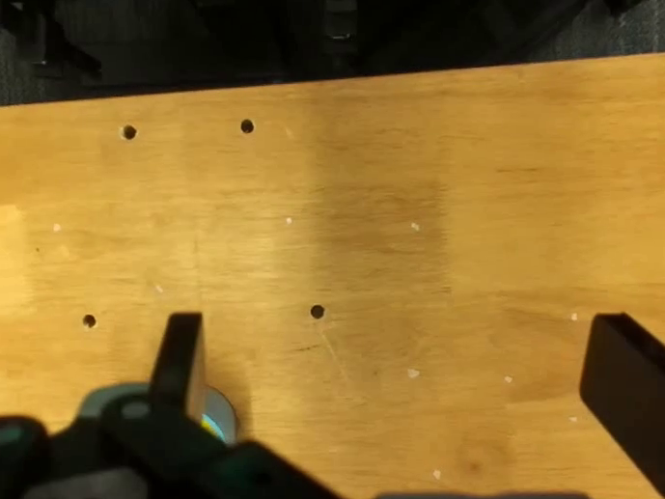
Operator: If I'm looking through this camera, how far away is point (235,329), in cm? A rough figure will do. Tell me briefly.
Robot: 49 cm from the camera.
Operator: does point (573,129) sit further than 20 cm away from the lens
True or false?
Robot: true
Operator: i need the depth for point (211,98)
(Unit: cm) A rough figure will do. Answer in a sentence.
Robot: The depth is 50 cm.
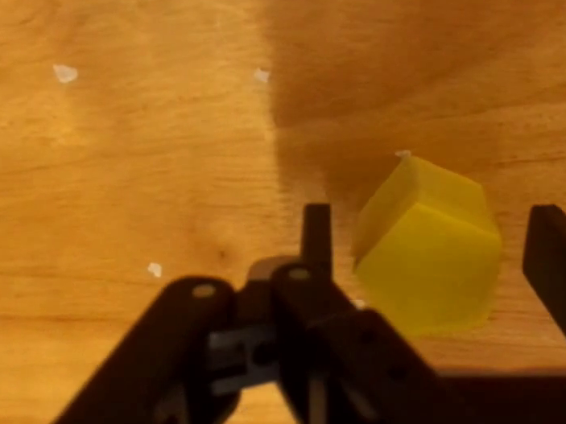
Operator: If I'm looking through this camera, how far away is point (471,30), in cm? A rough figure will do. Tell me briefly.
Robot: 16 cm from the camera.
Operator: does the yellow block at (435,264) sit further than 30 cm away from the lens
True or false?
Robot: false
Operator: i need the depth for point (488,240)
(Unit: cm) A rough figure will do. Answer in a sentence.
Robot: The depth is 14 cm.
